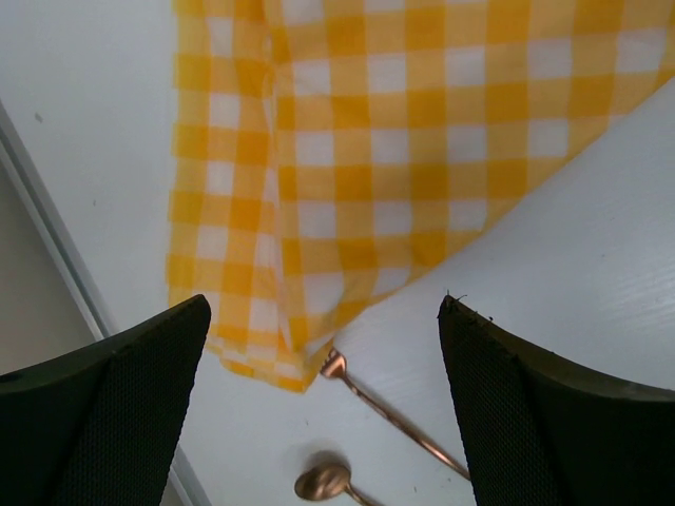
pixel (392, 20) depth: 27.5 centimetres
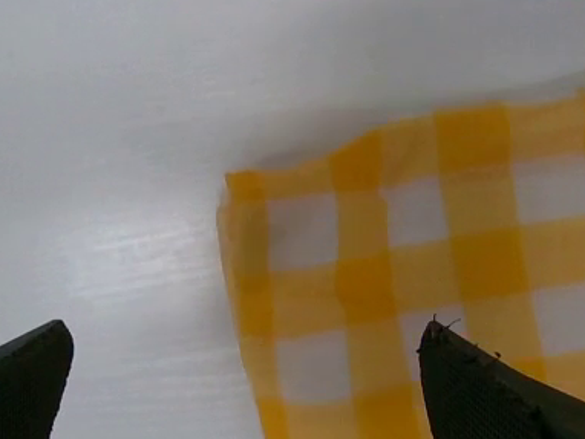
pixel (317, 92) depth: 23.5 centimetres
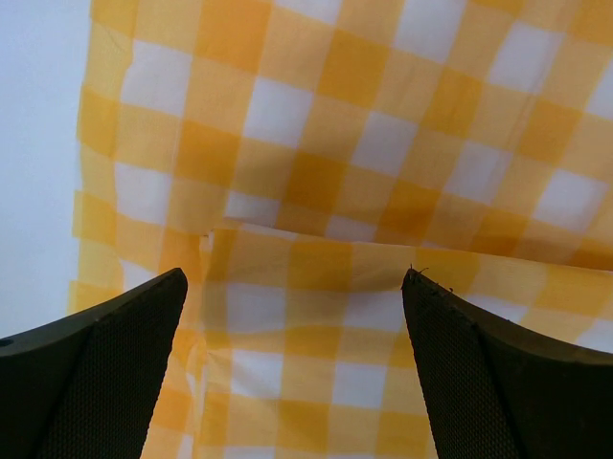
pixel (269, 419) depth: 19.1 centimetres
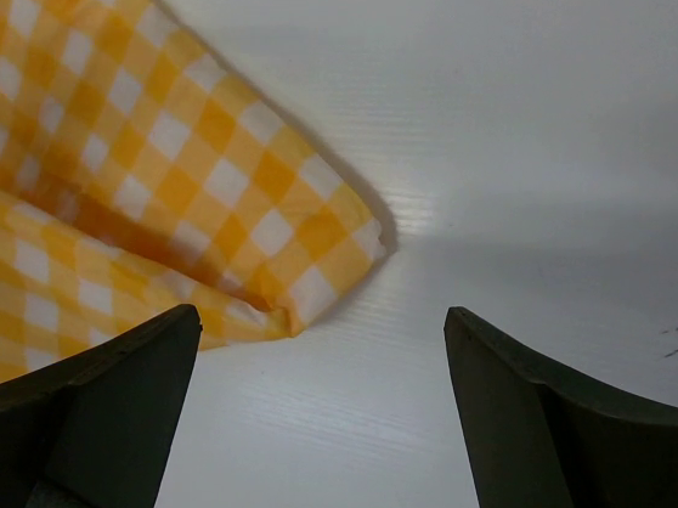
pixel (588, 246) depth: 24.8 centimetres
